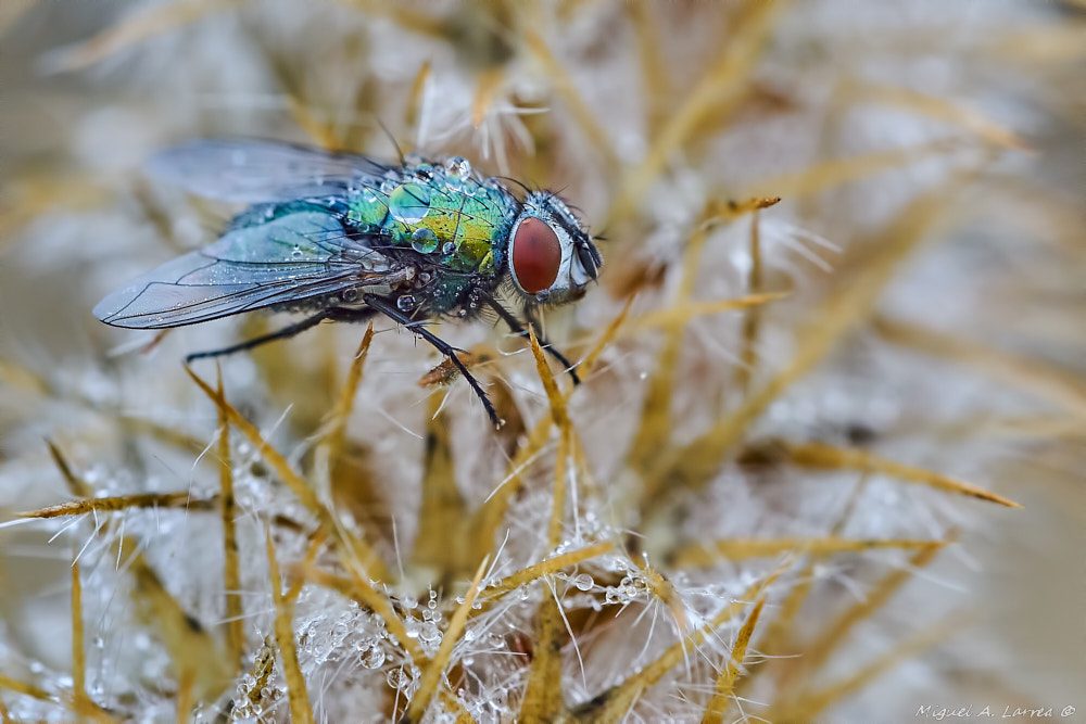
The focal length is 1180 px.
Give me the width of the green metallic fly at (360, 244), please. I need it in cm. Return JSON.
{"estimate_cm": 0.3}
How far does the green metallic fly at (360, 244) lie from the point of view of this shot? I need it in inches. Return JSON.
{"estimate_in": 1.0}
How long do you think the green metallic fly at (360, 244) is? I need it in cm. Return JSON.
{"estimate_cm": 1.0}
